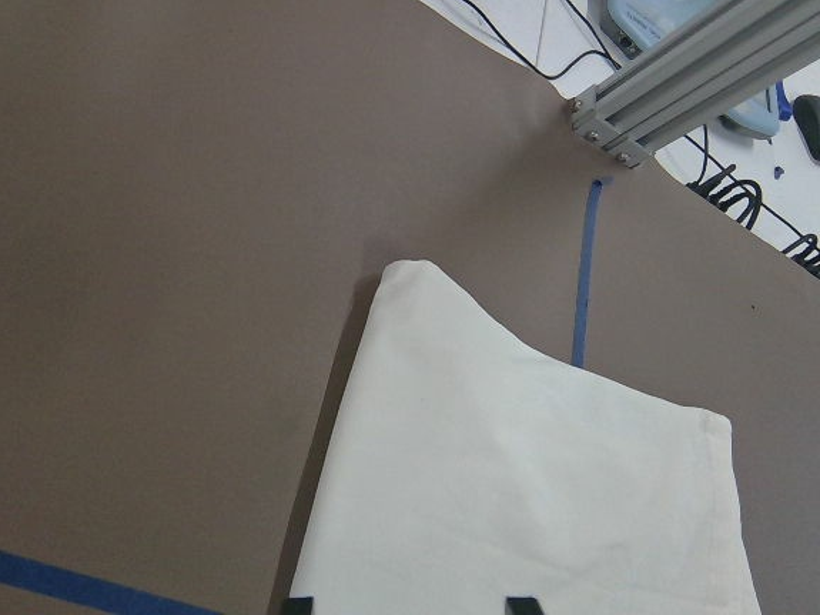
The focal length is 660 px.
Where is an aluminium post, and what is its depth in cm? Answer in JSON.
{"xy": [706, 44], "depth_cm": 41.2}
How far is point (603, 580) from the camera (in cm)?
37.4
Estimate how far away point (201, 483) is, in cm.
28.4
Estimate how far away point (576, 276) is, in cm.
45.0
